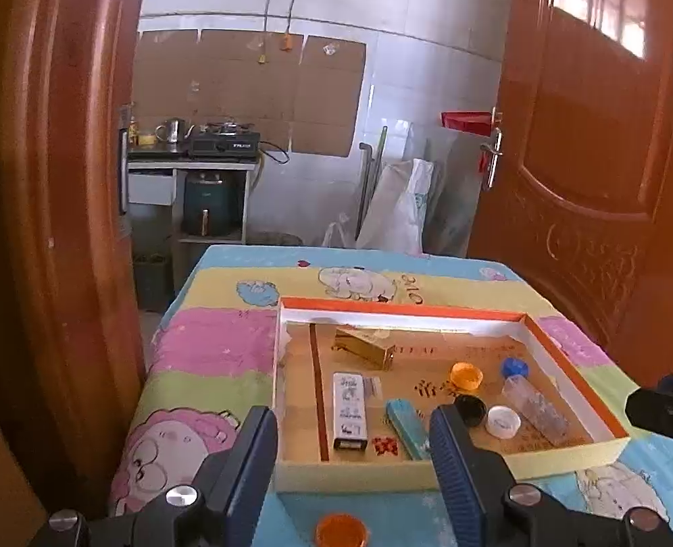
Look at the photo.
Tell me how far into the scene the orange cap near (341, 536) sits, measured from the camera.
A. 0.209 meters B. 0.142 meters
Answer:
A
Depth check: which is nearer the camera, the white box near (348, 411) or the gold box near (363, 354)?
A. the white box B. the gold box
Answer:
A
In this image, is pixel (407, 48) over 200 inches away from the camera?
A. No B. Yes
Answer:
A
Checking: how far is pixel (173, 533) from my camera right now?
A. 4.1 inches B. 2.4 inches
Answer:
B
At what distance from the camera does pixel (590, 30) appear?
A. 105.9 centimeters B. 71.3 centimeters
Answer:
B
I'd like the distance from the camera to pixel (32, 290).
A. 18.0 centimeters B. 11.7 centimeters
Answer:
A
